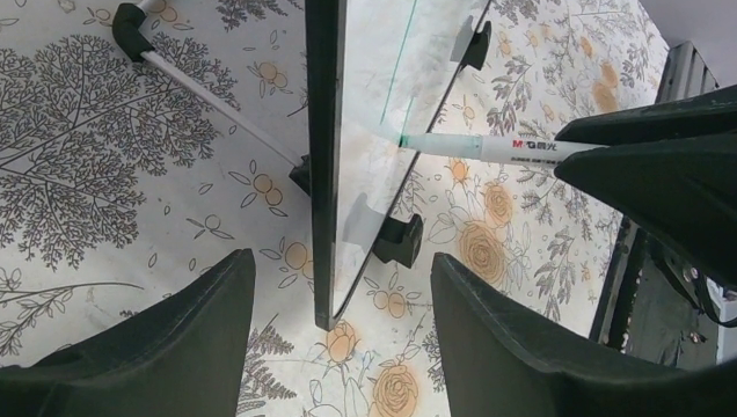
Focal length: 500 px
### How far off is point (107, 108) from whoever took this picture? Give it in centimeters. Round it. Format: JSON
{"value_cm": 20}

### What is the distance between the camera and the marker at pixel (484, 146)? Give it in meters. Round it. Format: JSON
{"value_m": 0.18}

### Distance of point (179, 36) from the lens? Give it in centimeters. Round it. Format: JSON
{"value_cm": 22}

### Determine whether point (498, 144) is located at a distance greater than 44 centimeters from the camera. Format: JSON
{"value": false}

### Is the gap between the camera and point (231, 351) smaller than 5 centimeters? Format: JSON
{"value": false}

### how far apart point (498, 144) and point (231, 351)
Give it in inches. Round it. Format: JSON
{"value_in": 5}

